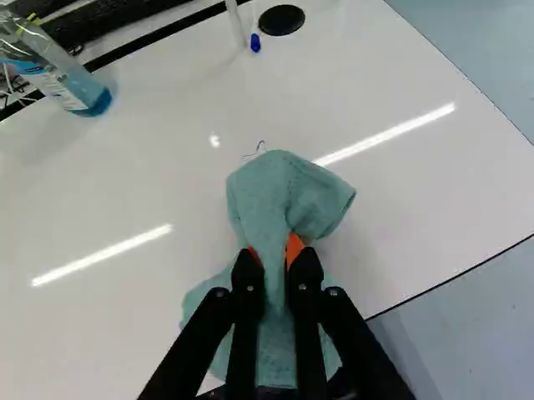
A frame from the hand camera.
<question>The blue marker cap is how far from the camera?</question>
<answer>35.1 cm.</answer>
